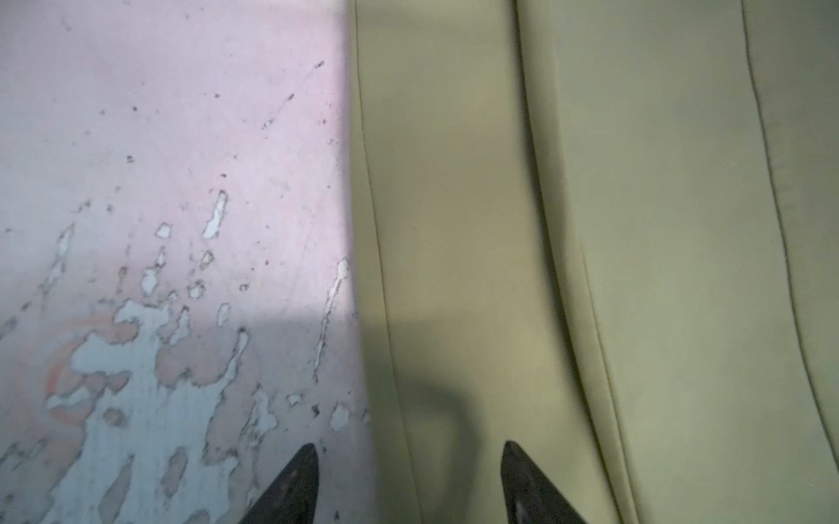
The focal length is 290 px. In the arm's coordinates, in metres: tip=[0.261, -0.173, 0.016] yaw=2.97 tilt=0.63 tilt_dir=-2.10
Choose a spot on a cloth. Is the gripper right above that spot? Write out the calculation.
Cloth: at (590, 227)
Going straight down, the gripper lands at: (401, 445)
Gap right in the image ≈ 0.074 m
Gap up in the image ≈ 0.073 m
Image right, in the arm's axes = (cos(yaw), sin(yaw)) = (cos(2.97), sin(2.97)) = (-0.985, 0.171)
Image up, in the arm's axes = (-sin(yaw), cos(yaw)) = (-0.171, -0.985)
Move = gap right · image right + gap up · image up = 0.074 · (-0.985, 0.171) + 0.073 · (-0.171, -0.985) = (-0.085, -0.059) m
Goal = tip + move = (0.261, -0.173) + (-0.085, -0.059) = (0.176, -0.232) m
Length of the move = √((-0.085)² + (-0.059)²) = 0.103 m
Lined up (within 0.02 m)? 0.103 ≥ 0.02, so no
